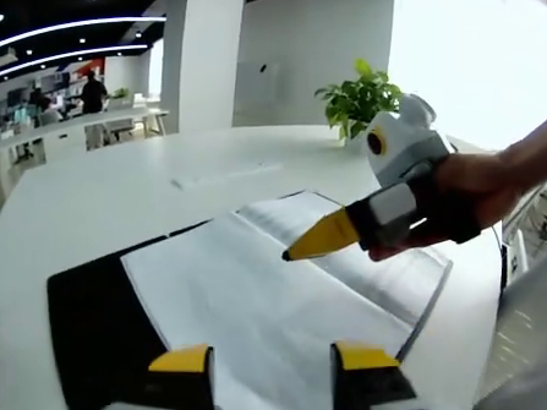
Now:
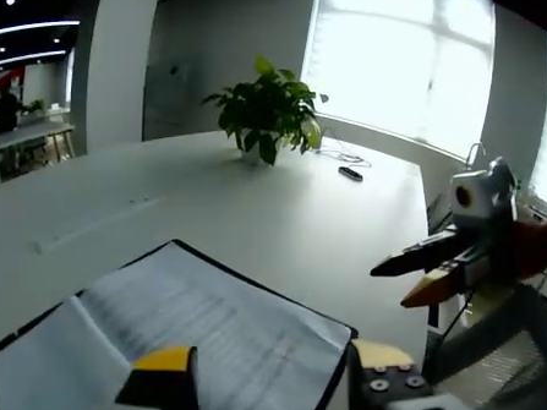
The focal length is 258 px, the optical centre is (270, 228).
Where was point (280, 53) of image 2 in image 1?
[368, 54]
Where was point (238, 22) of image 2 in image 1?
[323, 25]
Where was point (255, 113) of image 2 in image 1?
[358, 107]
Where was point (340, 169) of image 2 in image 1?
hidden
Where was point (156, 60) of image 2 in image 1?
[243, 57]
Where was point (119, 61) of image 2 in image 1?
[210, 55]
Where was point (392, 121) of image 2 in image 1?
[471, 129]
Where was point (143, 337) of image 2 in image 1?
hidden
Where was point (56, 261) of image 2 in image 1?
[203, 193]
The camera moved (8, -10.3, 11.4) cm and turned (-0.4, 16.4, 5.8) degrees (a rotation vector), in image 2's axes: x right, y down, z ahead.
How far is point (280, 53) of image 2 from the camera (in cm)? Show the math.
Same point in image 1: (368, 54)
Lens distortion: too large to triangulate
Depth ≈ 219.4 cm
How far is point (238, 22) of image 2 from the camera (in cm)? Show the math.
Same point in image 1: (323, 25)
Lens distortion: too large to triangulate
Depth ≈ 223.1 cm
